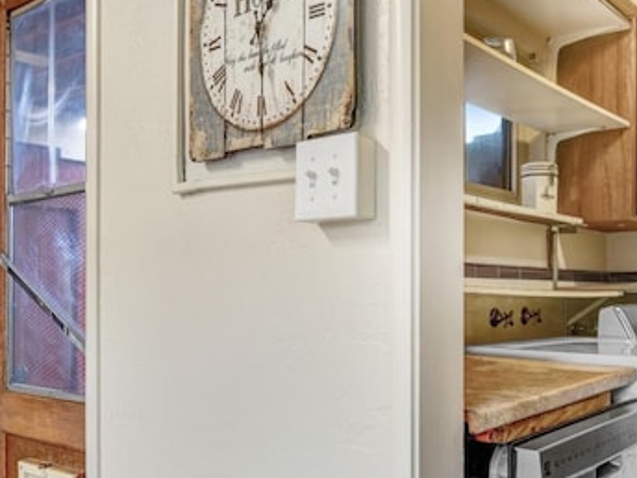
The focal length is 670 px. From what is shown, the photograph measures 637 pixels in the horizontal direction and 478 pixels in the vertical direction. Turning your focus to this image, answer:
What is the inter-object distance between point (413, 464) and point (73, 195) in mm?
1279

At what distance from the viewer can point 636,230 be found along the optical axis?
9.52 feet

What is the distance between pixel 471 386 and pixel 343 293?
53cm

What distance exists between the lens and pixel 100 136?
1498mm

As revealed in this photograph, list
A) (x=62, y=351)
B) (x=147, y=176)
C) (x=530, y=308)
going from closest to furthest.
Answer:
(x=147, y=176) < (x=62, y=351) < (x=530, y=308)

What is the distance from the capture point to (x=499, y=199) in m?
2.46

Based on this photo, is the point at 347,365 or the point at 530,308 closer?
the point at 347,365

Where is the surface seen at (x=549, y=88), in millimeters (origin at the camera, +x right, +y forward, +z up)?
(751, 2152, 492)

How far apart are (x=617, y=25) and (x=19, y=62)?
81.5 inches

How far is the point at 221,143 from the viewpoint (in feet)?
3.91

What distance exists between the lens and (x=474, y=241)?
232 centimetres

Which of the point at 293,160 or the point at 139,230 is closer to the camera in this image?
the point at 293,160

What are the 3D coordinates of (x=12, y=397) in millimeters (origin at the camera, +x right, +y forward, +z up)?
(-827, 1977, -441)

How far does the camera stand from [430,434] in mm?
947

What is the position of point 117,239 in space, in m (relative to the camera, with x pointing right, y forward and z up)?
(-0.40, 1.45, -0.01)

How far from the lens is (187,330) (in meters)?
1.27

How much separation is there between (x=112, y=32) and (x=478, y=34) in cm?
133

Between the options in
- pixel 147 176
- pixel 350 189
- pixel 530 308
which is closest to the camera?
pixel 350 189

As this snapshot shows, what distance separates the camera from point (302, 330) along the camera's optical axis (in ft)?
3.52

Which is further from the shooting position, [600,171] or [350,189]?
[600,171]

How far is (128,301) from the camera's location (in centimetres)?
141

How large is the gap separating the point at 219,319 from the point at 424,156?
1.58 ft

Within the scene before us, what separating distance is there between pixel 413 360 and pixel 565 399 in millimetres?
545
